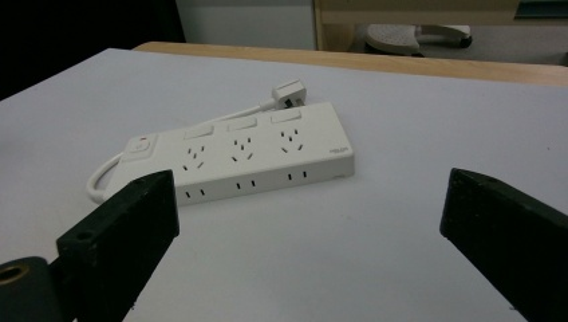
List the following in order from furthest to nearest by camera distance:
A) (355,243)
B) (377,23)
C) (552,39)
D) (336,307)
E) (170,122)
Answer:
(552,39) → (377,23) → (170,122) → (355,243) → (336,307)

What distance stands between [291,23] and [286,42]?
0.334 ft

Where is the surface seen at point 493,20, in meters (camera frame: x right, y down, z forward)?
(0.816, -0.543, 1.122)

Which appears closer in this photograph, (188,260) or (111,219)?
(111,219)

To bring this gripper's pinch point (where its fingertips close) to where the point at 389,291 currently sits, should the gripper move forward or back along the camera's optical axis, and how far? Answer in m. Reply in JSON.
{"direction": "forward", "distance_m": 0.063}

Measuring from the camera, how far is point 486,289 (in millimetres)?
168

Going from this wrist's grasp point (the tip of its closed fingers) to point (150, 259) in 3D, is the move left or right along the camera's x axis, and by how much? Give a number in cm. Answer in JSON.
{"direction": "left", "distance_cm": 4.4}

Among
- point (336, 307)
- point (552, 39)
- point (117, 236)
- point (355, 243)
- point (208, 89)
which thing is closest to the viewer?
point (117, 236)

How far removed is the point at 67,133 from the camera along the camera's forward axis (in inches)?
14.99

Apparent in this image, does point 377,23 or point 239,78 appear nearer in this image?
point 239,78

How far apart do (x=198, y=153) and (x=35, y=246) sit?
0.155 metres

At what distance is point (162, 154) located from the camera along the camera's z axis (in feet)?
0.891

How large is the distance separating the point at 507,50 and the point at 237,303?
2.019 metres

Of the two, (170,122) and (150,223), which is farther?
(170,122)

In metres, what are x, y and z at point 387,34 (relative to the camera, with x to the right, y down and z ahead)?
(0.626, -0.759, 1.741)

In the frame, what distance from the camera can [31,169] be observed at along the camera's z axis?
33.1cm

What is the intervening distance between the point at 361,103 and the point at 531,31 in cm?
200.5

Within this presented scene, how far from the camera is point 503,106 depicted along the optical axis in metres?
0.293

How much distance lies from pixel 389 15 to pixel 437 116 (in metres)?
1.189

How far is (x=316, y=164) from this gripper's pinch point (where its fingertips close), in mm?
128

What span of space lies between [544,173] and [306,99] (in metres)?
0.235

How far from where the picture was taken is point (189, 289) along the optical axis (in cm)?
19.5

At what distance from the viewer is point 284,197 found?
0.244 m

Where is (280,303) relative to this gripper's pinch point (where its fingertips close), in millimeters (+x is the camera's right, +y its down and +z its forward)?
(-11, 82, 67)

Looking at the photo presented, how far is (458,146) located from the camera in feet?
0.850

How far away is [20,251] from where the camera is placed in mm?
241

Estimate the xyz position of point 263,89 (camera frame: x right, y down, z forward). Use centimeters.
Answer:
(-2.7, -9.6, 39.1)
